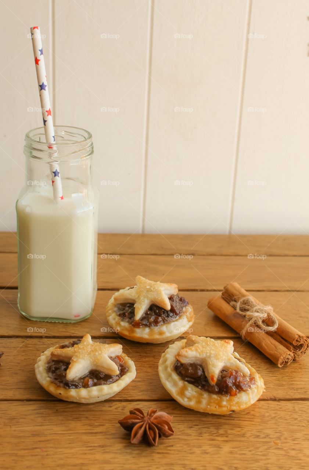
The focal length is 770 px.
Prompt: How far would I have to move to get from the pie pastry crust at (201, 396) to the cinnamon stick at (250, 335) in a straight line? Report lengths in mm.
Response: 87mm

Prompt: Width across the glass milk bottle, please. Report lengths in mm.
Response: 57mm

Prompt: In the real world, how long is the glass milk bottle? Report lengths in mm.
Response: 141mm

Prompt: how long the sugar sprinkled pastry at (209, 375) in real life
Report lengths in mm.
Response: 69mm

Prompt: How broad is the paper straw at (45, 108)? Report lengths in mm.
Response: 6mm

